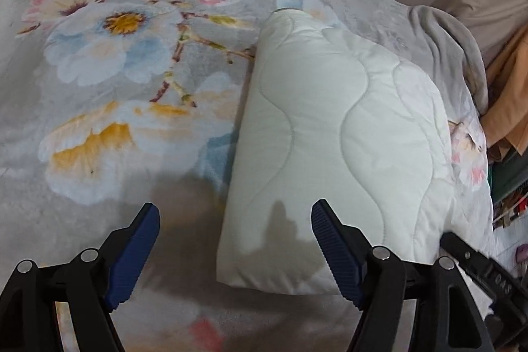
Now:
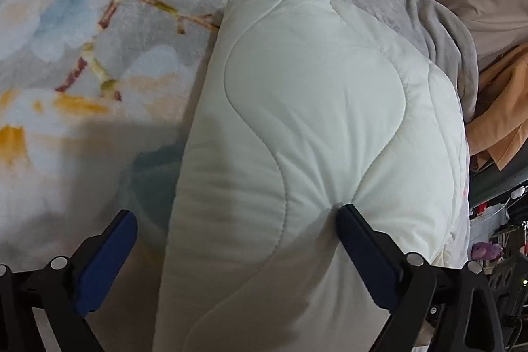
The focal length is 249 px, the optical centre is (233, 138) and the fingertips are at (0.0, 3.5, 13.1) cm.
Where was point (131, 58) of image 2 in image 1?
[199, 81]
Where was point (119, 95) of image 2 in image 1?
[195, 103]
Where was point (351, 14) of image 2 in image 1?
[336, 36]
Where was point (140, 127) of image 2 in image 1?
[210, 122]
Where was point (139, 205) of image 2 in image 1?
[211, 168]
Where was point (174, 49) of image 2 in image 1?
[227, 74]
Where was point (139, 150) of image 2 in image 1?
[210, 136]
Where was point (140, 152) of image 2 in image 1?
[211, 137]
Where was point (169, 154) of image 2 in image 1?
[229, 138]
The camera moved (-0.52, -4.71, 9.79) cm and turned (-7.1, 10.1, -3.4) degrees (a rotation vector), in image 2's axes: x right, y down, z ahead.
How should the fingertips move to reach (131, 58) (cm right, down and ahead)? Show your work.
Match in image 1: (199, 81)
Lens distortion: too large to triangulate
Depth by eye ≈ 18.6 cm
Right of the camera ≈ -8.5 cm
Down from the camera ≈ -6.6 cm
From the fingertips = (right, down, depth) - fingertips = (-8.5, -6.6, 18.6) - (0.0, 3.5, 13.1) = (-8.5, -10.1, 5.5) cm
Between the fingers? no
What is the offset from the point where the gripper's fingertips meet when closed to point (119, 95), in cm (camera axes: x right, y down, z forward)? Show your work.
Match in image 1: (195, 103)
Lens distortion: too large to triangulate
Depth by eye ≈ 17.3 cm
Right of the camera ≈ -8.7 cm
Down from the camera ≈ -3.3 cm
From the fingertips = (right, down, depth) - fingertips = (-8.7, -3.3, 17.3) - (0.0, 3.5, 13.1) = (-8.7, -6.8, 4.2) cm
Between the fingers? no
